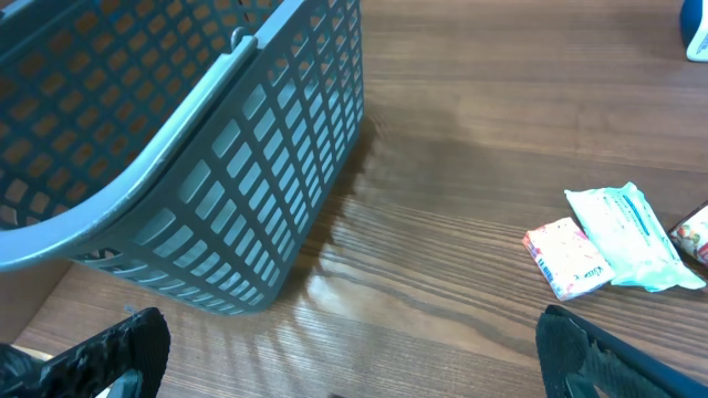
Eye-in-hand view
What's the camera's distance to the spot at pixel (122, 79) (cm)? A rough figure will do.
43 cm
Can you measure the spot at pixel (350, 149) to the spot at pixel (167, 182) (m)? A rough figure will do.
0.34 m
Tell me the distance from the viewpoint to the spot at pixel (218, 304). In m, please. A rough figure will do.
0.33 m
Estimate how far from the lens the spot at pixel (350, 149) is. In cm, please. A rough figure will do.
51 cm
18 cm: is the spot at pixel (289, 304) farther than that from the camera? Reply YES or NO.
YES
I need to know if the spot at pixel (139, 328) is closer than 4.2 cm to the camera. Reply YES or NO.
NO
